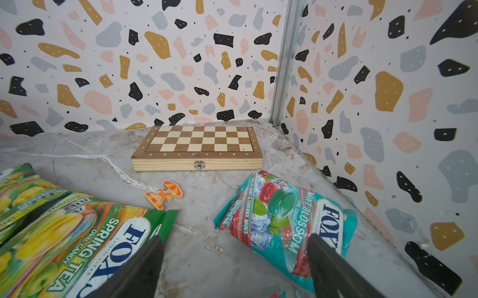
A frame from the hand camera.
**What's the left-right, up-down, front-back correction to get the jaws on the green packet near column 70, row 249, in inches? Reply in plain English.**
6.6 inches to the left, 3.0 inches down and 1.9 inches forward in the gripper frame.

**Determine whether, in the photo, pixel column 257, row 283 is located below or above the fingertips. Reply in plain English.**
Pixel column 257, row 283 appears below the fingertips in the photo.

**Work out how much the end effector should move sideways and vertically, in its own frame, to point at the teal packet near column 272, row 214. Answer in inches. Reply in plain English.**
The in-plane displacement from the gripper axis to the teal packet near column 272, row 214 amounts to 1.9 inches to the right and 2.9 inches down.

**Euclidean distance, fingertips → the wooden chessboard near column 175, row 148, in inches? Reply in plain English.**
Looks like 10.4 inches.

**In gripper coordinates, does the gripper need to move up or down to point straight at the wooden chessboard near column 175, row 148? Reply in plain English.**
For pointing at the wooden chessboard near column 175, row 148, the required vertical shift in the gripper's frame is down.

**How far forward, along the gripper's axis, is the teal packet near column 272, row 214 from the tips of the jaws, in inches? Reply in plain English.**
The teal packet near column 272, row 214: 3.4 inches.

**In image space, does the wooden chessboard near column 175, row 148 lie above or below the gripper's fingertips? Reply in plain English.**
The wooden chessboard near column 175, row 148 appears above the gripper's fingertips in the 2D image.

